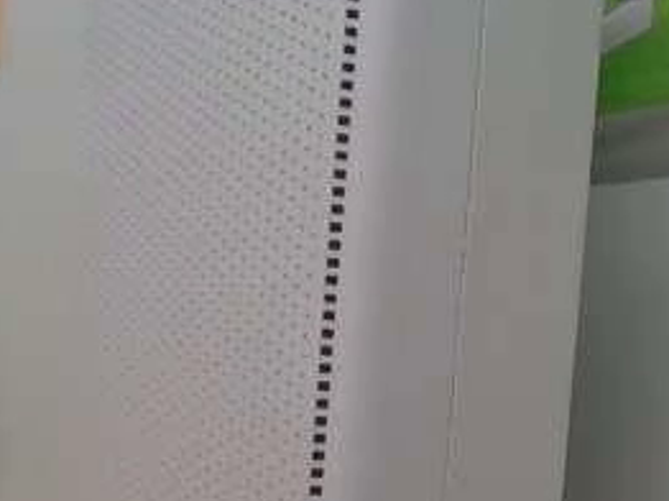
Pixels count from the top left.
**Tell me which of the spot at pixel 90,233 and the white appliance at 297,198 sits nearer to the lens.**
The white appliance at 297,198 is closer.

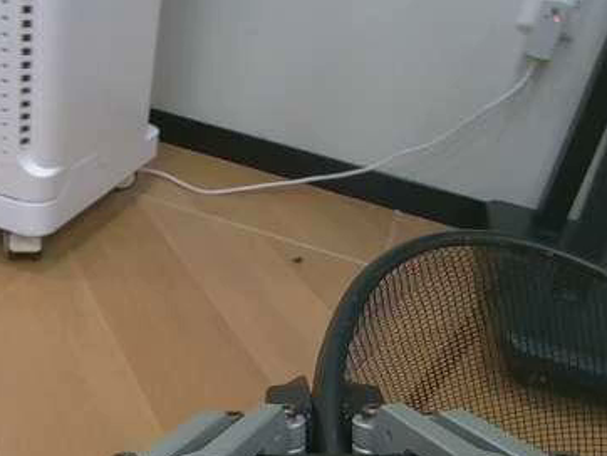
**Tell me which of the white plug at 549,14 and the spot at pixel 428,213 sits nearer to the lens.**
The white plug at 549,14 is closer.

